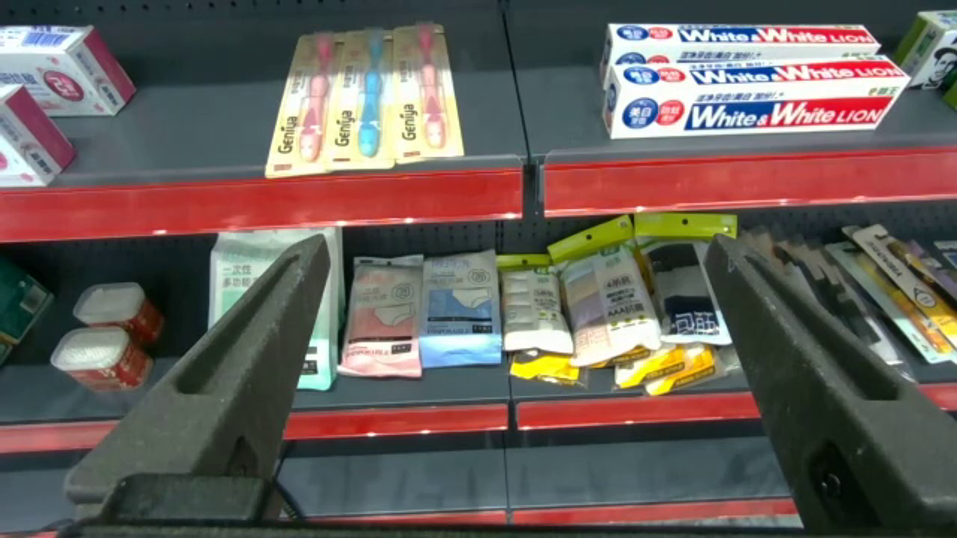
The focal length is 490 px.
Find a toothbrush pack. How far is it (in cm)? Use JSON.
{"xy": [426, 132], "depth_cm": 38.4}
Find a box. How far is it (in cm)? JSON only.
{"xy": [775, 96], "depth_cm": 35.8}
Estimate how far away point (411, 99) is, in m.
0.419
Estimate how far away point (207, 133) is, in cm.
40.0
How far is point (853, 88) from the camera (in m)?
0.359
